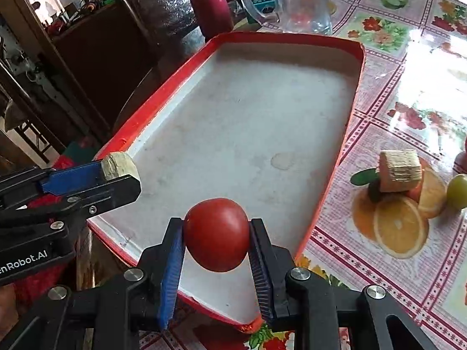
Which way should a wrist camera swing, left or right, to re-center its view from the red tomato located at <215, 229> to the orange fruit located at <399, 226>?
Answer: right
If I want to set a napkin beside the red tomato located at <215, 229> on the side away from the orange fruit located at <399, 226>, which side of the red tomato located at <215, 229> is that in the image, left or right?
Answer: left
